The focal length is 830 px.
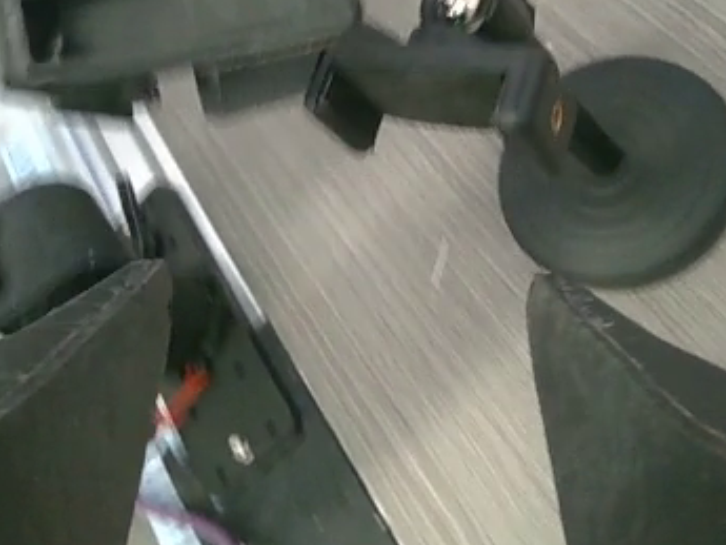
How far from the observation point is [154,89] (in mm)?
288

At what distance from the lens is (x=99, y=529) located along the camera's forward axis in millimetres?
116

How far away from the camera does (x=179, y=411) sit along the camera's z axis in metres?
0.479

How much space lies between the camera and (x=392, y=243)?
442 mm

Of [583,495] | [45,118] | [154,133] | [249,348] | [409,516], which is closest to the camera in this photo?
[583,495]

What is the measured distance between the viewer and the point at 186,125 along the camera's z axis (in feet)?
1.785

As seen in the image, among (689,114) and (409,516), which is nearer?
(689,114)

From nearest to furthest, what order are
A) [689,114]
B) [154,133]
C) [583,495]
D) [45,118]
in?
[583,495] < [689,114] < [154,133] < [45,118]

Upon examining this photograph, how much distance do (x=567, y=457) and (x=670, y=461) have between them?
4.2 centimetres

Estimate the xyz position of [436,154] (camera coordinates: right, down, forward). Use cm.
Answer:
(3.9, -6.4, 43.9)

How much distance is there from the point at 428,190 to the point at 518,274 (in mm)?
70

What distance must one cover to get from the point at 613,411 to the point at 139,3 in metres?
0.151

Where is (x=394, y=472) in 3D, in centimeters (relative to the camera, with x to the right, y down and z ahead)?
(1.5, 9.7, 41.6)

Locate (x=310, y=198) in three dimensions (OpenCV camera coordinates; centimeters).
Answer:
(-3.0, -4.3, 47.7)

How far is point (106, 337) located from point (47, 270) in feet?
0.894

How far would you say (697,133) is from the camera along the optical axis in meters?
0.355

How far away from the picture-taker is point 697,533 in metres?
0.077

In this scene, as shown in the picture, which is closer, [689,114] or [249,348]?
[689,114]

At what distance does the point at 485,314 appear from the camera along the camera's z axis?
0.407 metres

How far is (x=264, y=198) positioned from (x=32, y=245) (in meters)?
0.154

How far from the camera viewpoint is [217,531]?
45.5 cm

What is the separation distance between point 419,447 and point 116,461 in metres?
0.301

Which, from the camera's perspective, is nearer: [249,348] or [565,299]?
[565,299]
